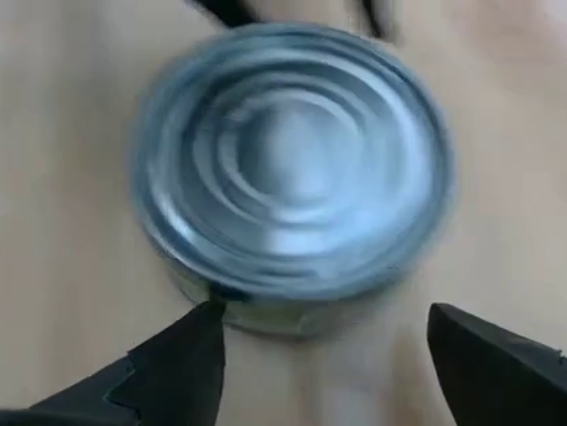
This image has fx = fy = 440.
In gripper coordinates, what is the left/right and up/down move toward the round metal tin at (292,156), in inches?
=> Left by 0.4 inches, up by 1.5 inches
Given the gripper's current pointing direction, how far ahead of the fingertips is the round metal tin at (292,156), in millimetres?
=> 18 millimetres
